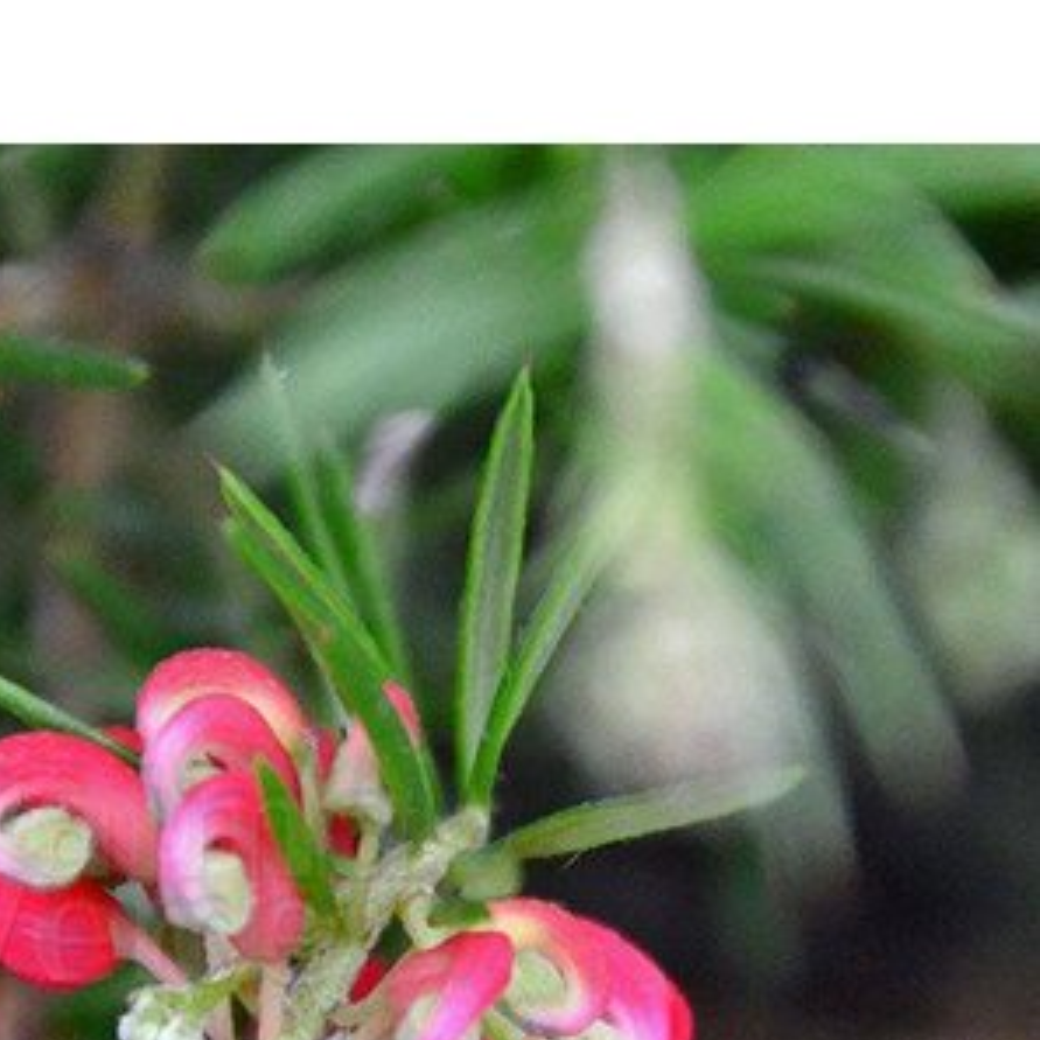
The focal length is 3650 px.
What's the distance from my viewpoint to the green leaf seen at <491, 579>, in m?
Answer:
0.157 m.
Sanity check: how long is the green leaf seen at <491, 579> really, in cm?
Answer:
1.9 cm.
